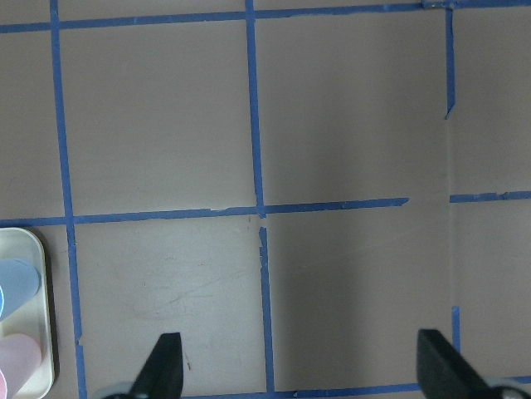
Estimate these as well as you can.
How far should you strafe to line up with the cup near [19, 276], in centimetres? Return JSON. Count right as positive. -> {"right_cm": -30.4}
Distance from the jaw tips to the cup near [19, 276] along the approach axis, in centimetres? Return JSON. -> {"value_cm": 27.9}
